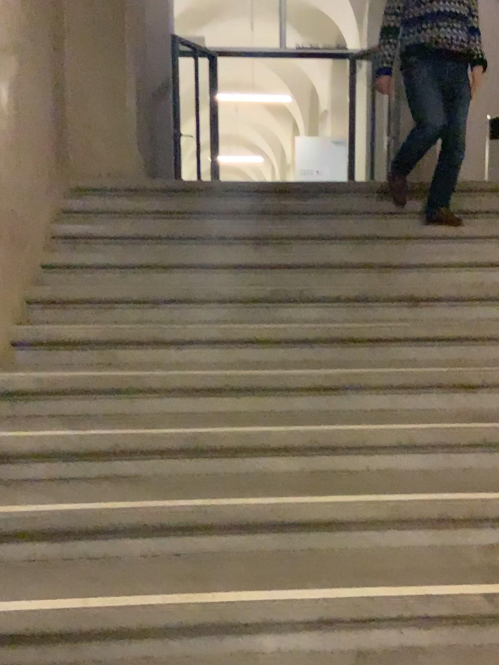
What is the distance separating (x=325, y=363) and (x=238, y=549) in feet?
3.36

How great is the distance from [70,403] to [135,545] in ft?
2.44

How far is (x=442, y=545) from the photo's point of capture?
223 cm

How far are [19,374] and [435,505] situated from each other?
1.59 metres

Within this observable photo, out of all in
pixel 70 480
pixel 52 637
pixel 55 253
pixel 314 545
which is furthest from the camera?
pixel 55 253

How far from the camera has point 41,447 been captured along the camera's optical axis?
8.43 ft

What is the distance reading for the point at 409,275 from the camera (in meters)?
3.65

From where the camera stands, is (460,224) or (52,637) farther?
(460,224)

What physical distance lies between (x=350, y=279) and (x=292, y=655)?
202 cm

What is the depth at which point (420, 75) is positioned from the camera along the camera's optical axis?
164 inches

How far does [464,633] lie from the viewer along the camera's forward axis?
197 centimetres

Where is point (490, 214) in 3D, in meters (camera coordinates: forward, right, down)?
(4.44, 1.38, -0.68)

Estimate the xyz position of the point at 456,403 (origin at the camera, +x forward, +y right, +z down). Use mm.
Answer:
(2791, 753, 258)

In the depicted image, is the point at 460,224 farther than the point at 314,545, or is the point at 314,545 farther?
the point at 460,224

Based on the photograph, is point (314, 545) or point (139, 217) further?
point (139, 217)

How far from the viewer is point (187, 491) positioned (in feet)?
7.98

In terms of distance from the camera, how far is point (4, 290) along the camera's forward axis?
10.0 feet

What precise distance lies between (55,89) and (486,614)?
3.46 metres

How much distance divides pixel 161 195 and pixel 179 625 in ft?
10.4

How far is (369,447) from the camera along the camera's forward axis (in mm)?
2617

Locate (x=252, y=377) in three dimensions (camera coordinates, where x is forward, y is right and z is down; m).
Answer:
(2.97, 0.01, 0.17)

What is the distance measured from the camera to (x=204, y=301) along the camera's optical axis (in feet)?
11.4

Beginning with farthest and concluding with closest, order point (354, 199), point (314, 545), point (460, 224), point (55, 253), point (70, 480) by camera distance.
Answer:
point (354, 199)
point (460, 224)
point (55, 253)
point (70, 480)
point (314, 545)
